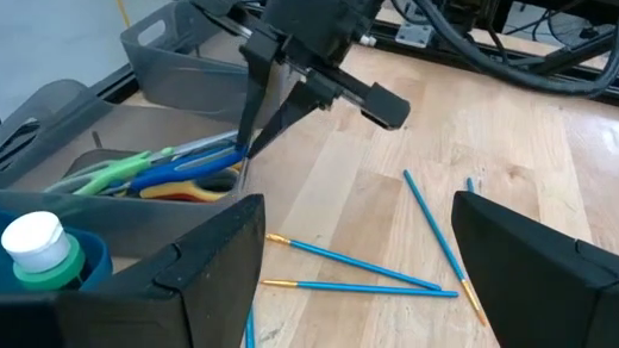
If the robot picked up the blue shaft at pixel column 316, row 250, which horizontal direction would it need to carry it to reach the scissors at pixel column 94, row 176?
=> left
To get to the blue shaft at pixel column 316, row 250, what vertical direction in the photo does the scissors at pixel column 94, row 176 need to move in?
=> down
